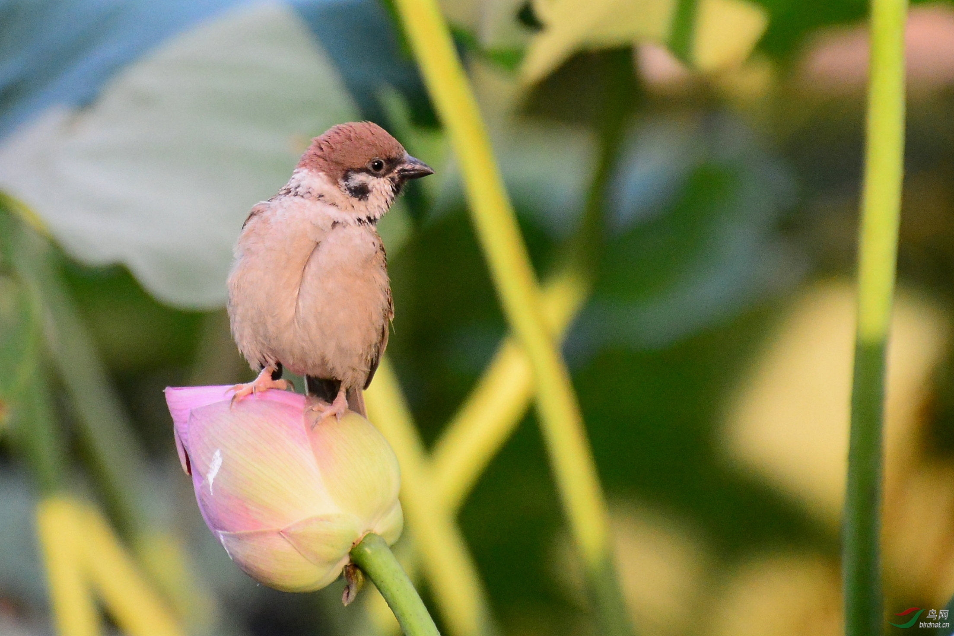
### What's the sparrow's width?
4.8 cm

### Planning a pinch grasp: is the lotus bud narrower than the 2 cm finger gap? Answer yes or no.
no

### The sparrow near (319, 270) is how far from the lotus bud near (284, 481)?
6.9 cm

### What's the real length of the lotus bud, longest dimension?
7.5 cm

